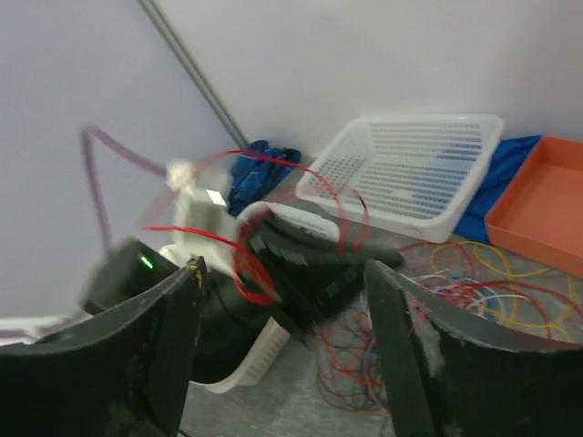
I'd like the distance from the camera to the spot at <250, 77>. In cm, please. approximately 90.1 centimeters
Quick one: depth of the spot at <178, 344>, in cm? approximately 11.3 centimeters
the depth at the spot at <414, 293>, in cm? approximately 10.3 centimeters
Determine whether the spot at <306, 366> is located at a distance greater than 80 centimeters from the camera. no
